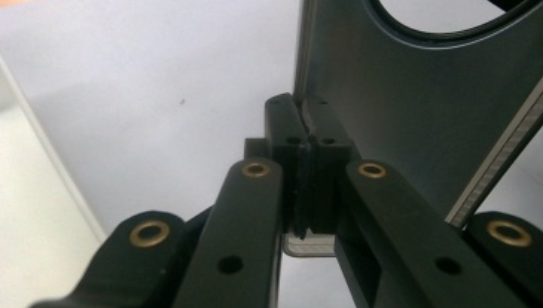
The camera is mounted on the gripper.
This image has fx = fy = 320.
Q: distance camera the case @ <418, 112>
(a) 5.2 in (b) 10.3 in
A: a
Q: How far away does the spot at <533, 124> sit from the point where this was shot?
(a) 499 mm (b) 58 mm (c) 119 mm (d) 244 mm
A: c
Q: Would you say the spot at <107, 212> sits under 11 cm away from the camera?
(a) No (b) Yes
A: a
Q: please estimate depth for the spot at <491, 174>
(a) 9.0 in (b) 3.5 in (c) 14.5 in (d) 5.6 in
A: d
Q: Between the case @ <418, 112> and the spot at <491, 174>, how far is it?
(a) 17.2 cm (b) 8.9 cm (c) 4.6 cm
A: c
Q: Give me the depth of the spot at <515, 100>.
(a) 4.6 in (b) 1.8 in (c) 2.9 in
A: a
